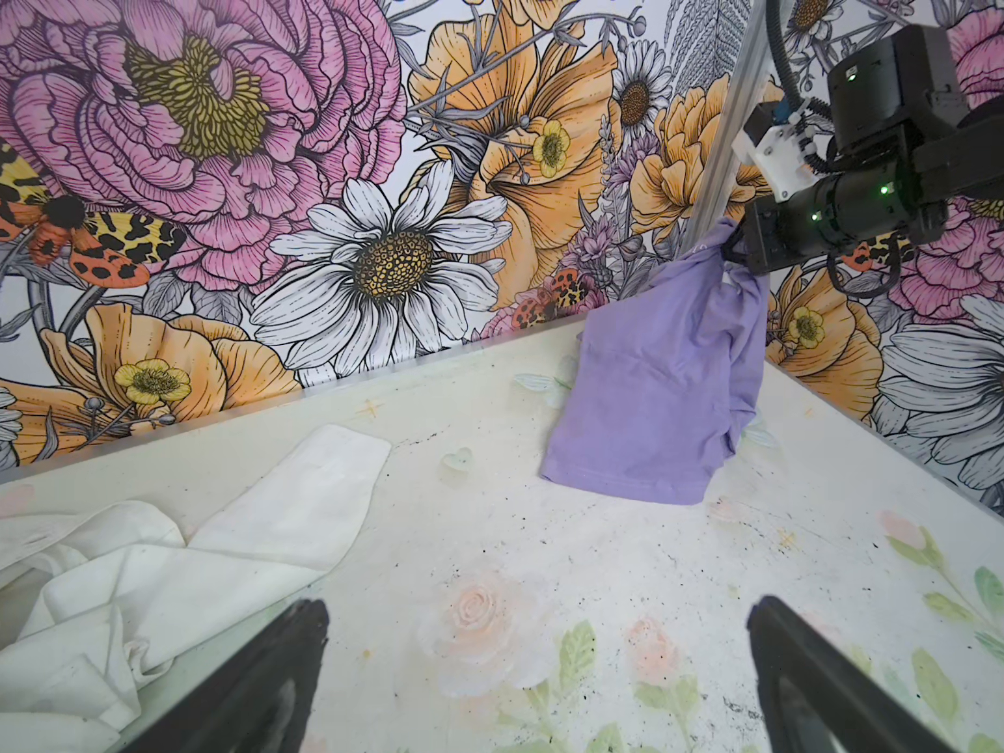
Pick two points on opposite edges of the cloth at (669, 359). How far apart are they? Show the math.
Actual size ≈ 21.2 cm
Opposite edges: (583, 333), (759, 387)
Apparent size = √((759 − 583)² + (387 − 333)²) = 184 px
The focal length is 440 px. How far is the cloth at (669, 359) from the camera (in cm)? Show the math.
Distance = focal length × actual size / apparent size = 440 × 21.2 / 184 = 50.7 cm
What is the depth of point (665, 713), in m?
0.335
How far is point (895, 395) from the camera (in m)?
0.637
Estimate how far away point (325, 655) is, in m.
0.343
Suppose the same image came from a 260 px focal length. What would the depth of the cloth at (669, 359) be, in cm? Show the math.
Distance = focal length × actual size / apparent size = 260 × 21.2 / 184 = 30.0 cm
